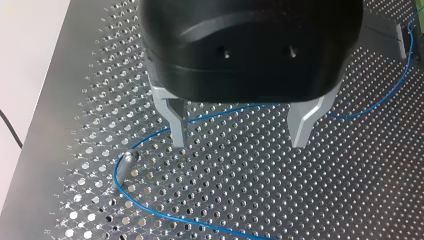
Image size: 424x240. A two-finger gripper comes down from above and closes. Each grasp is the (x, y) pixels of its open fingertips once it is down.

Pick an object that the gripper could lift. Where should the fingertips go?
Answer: [[106, 172], [147, 169]]

